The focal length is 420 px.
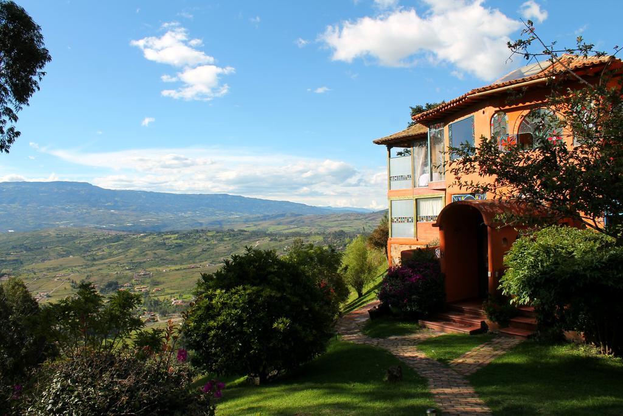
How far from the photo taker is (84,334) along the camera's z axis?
7.18 m

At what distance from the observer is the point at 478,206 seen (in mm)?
12172

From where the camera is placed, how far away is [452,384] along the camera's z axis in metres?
7.80

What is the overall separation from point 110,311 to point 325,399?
428cm

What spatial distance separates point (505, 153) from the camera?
5691mm

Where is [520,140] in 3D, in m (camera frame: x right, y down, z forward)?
(7.02, -2.27, 13.95)

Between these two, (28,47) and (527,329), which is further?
(28,47)

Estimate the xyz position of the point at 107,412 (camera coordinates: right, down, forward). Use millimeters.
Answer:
(-2082, 2085, 4238)

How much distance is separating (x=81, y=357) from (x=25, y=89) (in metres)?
12.6

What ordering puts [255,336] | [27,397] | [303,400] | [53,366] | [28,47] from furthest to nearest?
1. [28,47]
2. [255,336]
3. [303,400]
4. [53,366]
5. [27,397]

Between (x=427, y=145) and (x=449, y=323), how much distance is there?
10.0 metres

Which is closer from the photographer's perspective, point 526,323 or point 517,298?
point 517,298

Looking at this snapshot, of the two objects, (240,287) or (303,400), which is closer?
(303,400)

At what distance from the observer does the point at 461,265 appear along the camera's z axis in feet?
45.5

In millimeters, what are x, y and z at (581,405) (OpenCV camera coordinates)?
(3922, 2868, 6027)

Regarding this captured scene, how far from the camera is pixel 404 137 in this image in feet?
69.9

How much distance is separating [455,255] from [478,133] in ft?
15.5

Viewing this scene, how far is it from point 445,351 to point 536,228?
16.8 ft

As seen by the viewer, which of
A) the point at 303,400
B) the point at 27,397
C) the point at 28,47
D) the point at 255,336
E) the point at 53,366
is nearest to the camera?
the point at 27,397

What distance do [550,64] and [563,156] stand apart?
1433 millimetres

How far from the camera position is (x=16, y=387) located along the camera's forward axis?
607cm

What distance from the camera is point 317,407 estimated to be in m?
6.86

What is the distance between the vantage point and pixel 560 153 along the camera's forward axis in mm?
5672
